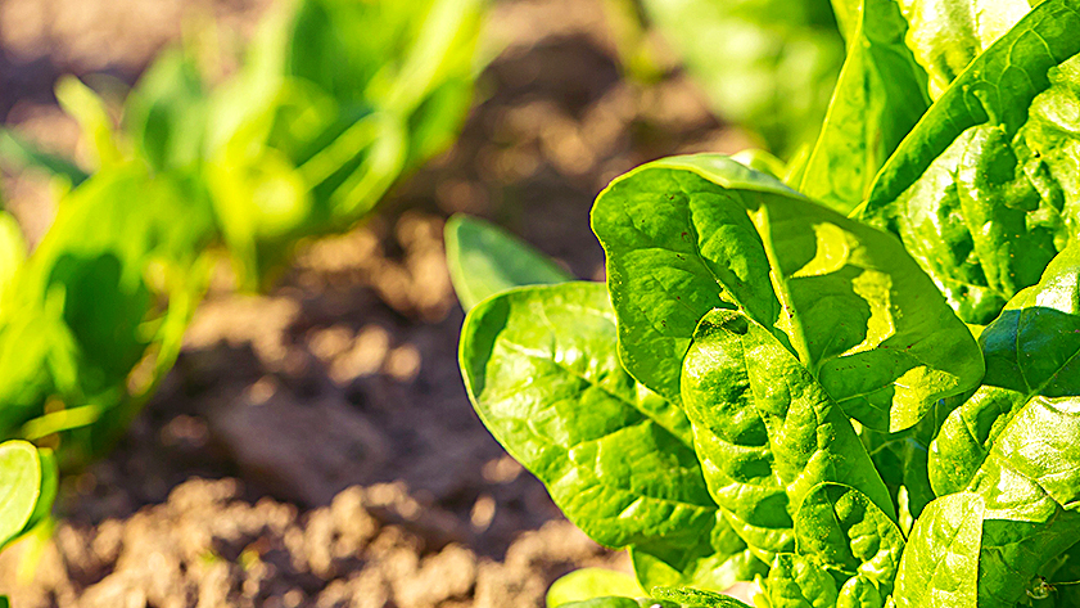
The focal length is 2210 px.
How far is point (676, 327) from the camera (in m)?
0.548
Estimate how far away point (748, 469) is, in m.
0.563
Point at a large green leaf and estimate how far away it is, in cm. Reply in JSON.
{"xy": [777, 286], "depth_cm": 52.6}
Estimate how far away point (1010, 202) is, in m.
0.557
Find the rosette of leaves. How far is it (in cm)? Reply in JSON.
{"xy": [954, 422], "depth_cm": 55.2}
